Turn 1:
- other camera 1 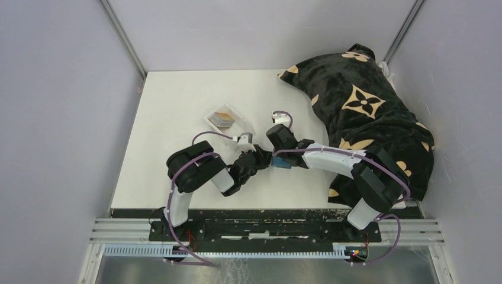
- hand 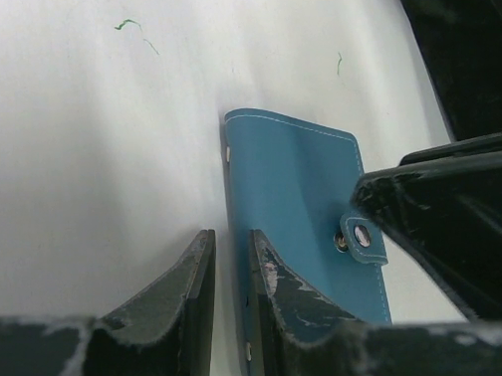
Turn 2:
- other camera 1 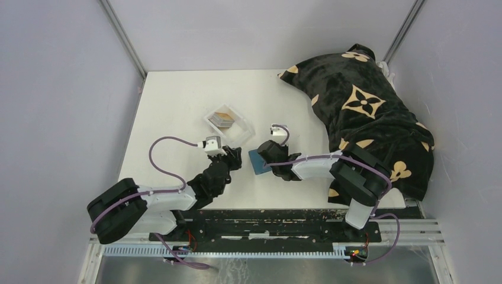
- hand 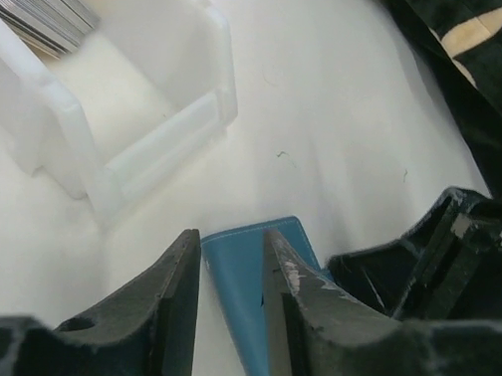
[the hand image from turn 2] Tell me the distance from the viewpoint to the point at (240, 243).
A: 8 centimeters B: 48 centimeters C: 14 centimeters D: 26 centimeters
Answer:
D
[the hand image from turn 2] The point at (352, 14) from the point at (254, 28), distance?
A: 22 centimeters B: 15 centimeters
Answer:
B
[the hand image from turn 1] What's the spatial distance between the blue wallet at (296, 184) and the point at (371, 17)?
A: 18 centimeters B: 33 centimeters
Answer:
A
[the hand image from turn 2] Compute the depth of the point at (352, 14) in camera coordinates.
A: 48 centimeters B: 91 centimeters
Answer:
A
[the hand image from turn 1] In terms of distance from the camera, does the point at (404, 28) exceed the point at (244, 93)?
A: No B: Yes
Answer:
B
